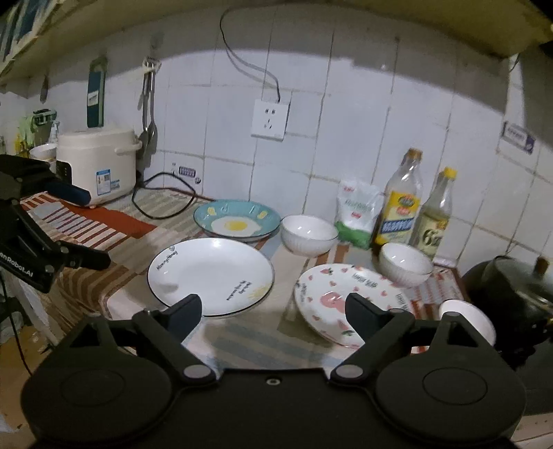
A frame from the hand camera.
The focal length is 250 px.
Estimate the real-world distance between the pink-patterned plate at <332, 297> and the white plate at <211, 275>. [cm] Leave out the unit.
20.8
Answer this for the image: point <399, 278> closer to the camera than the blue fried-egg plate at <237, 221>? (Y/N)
Y
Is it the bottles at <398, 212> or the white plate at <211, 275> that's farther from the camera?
bottles
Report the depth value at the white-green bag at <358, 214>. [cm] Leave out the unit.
58.1
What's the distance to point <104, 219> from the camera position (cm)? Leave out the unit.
55.6
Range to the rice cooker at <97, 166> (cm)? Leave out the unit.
54.6
